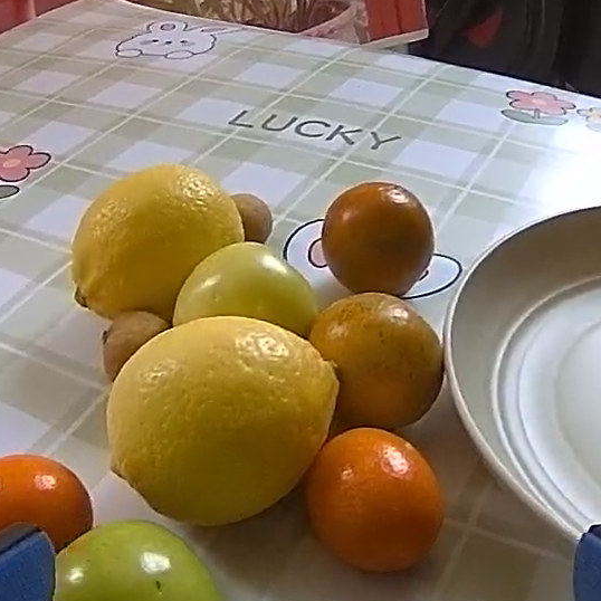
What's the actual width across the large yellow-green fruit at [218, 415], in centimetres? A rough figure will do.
6
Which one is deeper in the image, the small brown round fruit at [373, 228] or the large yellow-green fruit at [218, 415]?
small brown round fruit
